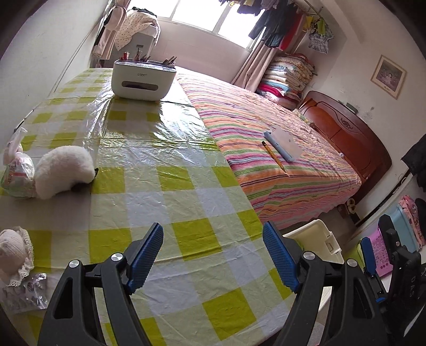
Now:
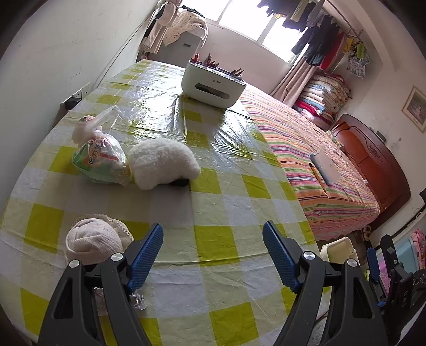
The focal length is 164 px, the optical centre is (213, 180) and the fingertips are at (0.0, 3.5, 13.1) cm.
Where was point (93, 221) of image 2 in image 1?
[6, 231]
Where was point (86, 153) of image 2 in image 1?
[6, 174]
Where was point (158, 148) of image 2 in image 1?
[53, 157]
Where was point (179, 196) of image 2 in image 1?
[80, 201]
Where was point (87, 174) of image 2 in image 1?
[9, 193]
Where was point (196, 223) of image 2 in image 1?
[91, 227]
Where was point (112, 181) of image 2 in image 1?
[26, 196]
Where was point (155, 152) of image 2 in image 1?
[49, 161]
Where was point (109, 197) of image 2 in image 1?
[26, 210]
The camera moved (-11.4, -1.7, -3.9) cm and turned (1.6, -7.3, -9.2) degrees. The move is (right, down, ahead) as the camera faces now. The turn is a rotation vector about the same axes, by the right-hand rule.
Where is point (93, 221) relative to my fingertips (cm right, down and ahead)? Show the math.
Same point in image 1: (6, 231)
Lens distortion: too large to triangulate
Depth ≈ 11.8 cm
Right of the camera ≈ -11.0 cm
Down from the camera ≈ 3.7 cm
Offset = (right, down, depth) − fingertips = (-11.0, 3.7, 11.8) − (0.0, 3.5, 13.1) = (-11.0, 0.2, -1.3) cm
Between the fingers? no
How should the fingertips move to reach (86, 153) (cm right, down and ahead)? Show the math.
Same point in image 1: (6, 174)
Lens distortion: too large to triangulate
Depth ≈ 14.9 cm
Right of the camera ≈ -15.0 cm
Down from the camera ≈ -3.3 cm
Offset = (right, down, depth) − fingertips = (-15.0, -3.3, 14.9) − (0.0, 3.5, 13.1) = (-15.0, -6.8, 1.8) cm
Between the fingers? no
